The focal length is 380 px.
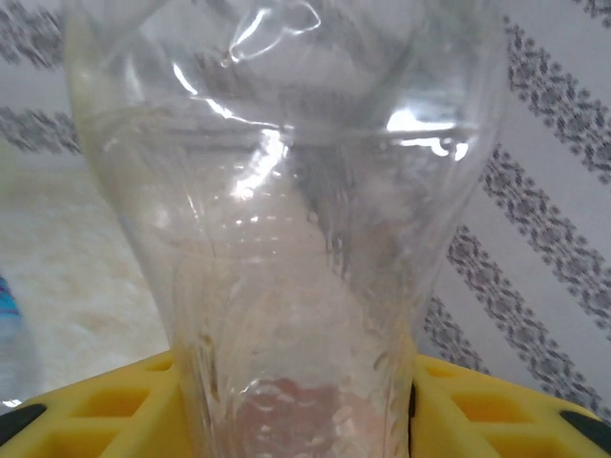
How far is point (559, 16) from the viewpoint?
22.36 inches

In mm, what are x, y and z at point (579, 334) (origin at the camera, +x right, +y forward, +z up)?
(450, 595, -164)

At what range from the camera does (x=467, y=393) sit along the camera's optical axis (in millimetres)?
72

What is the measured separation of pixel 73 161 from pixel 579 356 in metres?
0.848

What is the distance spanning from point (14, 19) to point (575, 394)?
2.996 ft

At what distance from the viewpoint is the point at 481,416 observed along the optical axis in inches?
2.86

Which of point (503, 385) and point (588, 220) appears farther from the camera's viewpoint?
point (588, 220)

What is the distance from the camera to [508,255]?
25.82 inches

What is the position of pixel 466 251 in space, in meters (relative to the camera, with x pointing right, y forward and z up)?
(0.315, 0.705, -0.036)

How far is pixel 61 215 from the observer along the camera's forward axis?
0.515m

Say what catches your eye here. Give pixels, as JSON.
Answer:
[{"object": "held bottle", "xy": [286, 239]}]

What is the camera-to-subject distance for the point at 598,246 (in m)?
0.568

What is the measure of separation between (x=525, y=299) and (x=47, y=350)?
71.0cm

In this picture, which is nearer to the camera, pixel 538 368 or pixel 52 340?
pixel 52 340

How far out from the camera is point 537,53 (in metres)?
0.593

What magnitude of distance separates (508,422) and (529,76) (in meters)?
0.693

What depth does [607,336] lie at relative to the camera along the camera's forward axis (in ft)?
1.874

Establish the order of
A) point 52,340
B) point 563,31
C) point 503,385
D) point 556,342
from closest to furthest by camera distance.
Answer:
point 503,385 < point 52,340 < point 563,31 < point 556,342
